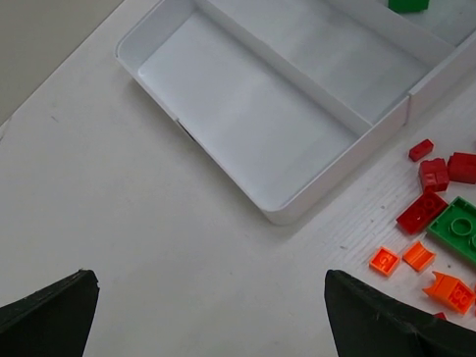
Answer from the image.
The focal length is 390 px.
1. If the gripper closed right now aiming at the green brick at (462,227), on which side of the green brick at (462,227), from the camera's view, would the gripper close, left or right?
left
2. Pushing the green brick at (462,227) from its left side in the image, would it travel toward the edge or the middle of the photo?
the edge
